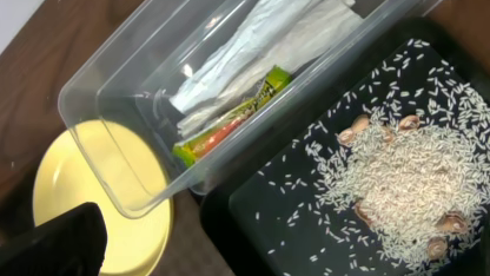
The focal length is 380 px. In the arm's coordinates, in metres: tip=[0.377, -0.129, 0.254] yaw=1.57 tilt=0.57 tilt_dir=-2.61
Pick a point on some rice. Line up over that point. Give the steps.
Rice: pixel (410, 182)
Spot straight below the gripper: (380, 155)
Offset right in the image ≈ 0.025 m
Offset up in the image ≈ -0.023 m
Image right, in the arm's axes = (cos(yaw), sin(yaw)) = (cos(1.57), sin(1.57)) = (0.001, 1.000)
Image up, in the arm's axes = (-sin(yaw), cos(yaw)) = (-1.000, 0.001)
Move = offset right × image right + offset up × image up = 0.025 × (0.001, 1.000) + (-0.023) × (-1.000, 0.001) = (0.023, 0.025) m
Target = tip + move = (0.377, -0.129) + (0.023, 0.025) = (0.400, -0.104) m
Length of the move = √(0.023² + 0.025²) = 0.034 m
Lined up before the move (within 0.02 m)? 0.034 ≥ 0.02, so no
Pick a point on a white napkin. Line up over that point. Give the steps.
White napkin: pixel (267, 28)
Spot straight below the gripper: (380, 155)
Offset right in the image ≈ -0.101 m
Offset up in the image ≈ 0.116 m
Image right, in the arm's axes = (cos(yaw), sin(yaw)) = (cos(1.57), sin(1.57)) = (0.001, 1.000)
Image up, in the arm's axes = (-sin(yaw), cos(yaw)) = (-1.000, 0.001)
Move = offset right × image right + offset up × image up = -0.101 × (0.001, 1.000) + 0.116 × (-1.000, 0.001) = (-0.116, -0.101) m
Target = tip + move = (0.377, -0.129) + (-0.116, -0.101) = (0.261, -0.230) m
Length of the move = √((-0.116)² + (-0.101)²) = 0.154 m
Lined up before the move (within 0.02 m)? 0.154 ≥ 0.02, so no
